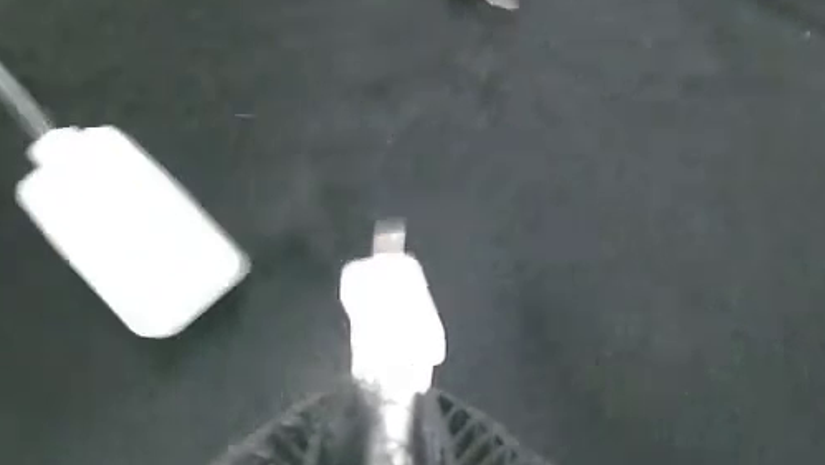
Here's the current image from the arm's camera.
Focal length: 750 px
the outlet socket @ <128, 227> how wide 3.4 centimetres.
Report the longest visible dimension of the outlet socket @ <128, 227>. 5.8 centimetres.
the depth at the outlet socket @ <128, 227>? 19.3 centimetres.
